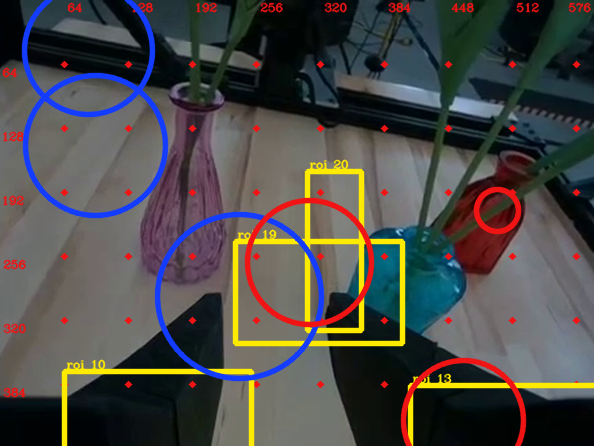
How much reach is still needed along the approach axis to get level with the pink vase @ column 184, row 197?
0.197 m
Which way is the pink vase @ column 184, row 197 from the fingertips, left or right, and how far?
left: 0.050 m
